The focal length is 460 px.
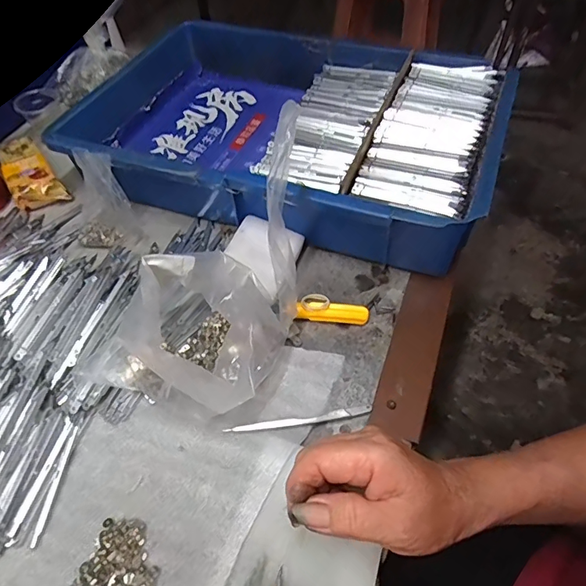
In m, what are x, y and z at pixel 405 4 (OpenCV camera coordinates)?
(0.326, -0.834, 1.344)

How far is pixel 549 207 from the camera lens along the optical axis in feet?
4.18

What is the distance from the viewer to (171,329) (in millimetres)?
384

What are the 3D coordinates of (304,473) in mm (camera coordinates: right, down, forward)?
(6, 98, 253)

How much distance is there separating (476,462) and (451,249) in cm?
17.9

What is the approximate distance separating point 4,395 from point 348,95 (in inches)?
17.58

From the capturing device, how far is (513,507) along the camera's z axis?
0.871 ft

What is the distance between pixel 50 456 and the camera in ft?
1.07

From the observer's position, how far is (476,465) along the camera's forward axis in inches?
11.15

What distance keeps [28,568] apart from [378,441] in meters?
0.23

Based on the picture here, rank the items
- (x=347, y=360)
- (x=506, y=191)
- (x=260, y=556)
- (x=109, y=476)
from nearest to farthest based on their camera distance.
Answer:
(x=260, y=556)
(x=109, y=476)
(x=347, y=360)
(x=506, y=191)

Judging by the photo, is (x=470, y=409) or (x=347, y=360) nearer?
(x=347, y=360)

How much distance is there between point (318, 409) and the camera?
35.1 cm

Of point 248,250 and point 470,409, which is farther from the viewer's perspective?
point 470,409

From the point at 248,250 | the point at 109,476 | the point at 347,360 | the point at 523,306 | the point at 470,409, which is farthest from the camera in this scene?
the point at 523,306

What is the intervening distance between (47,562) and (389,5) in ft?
5.05

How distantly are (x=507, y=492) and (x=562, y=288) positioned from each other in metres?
1.05

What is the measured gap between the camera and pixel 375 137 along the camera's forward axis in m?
0.44

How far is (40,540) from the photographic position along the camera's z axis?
30.1 cm

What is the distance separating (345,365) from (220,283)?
0.393 ft

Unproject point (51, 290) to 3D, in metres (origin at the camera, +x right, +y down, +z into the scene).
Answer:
(-0.202, -0.002, 0.389)

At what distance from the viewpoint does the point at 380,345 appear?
383 millimetres
